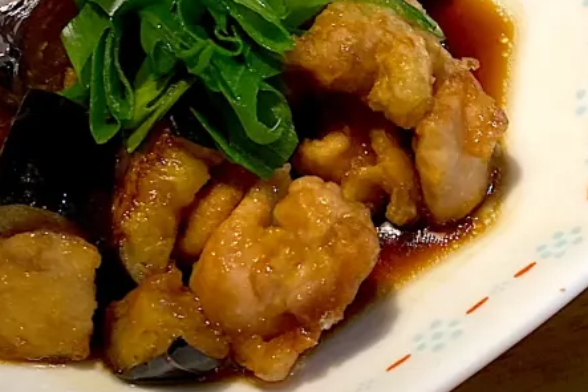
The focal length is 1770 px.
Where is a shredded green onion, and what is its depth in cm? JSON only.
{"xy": [193, 29], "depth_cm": 42.7}
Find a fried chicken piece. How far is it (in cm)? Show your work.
Position in the image: (283, 269)
Edges: (232, 354), (336, 186)
Size in the image = sqrt((336 - 232)**2 + (354 - 186)**2) = 198 px
Real size ~ 4.4 cm
Distance from the camera = focal length * real size / size in the image = 1770 * 4.4 / 198 = 39.3 cm
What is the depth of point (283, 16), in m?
0.437
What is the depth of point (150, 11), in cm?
42.9
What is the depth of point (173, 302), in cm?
40.0
